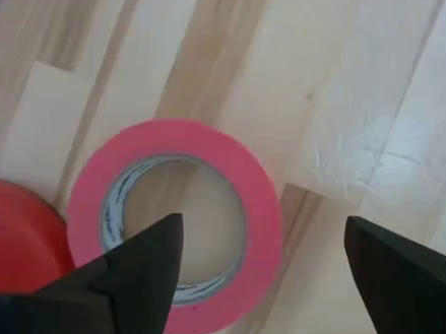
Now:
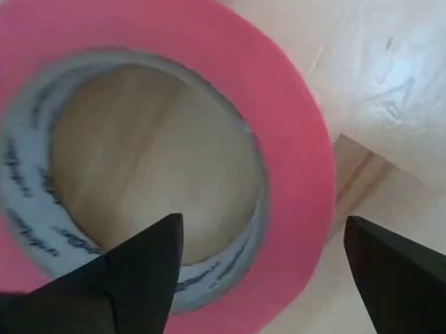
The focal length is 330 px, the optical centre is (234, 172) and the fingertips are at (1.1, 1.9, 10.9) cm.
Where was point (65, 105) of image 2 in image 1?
[132, 188]
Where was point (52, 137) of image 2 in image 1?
[124, 208]
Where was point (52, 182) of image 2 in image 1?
[123, 234]
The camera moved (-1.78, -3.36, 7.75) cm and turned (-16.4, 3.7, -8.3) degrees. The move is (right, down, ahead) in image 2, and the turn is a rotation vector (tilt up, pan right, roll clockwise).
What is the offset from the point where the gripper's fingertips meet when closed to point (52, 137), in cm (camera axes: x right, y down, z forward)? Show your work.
In image 1: (124, 208)
Lens distortion: small
Corrected for the turn = (124, 208) rotated by (16.4, -3.7, 8.3) degrees = (100, 94)
Disparity in x = 100 - 52 = 48 px
Pixels from centre = 100 - 234 = -134 px
Depth = (focal length * move right - pixels from centre * move ahead) / disparity = (330 * (-1.78) - (-134) * 7.75) / 48 = (-587.4 - (-1038.5)) / 48 = 451.1 / 48 = 9.4 cm
Right of the camera = (x - centre x) * depth / focal length = (52 - 234) * 9.4 / 330 = -5.2 cm
Down from the camera = (y - centre y) * depth / focal length = (137 - 172) * 9.4 / 330 = -1.0 cm
Offset = (right, down, depth) - fingertips = (-5.2, -1.0, 9.4) - (1.1, 1.9, 10.9) = (-6.3, -2.9, -1.5) cm
Between the fingers? no
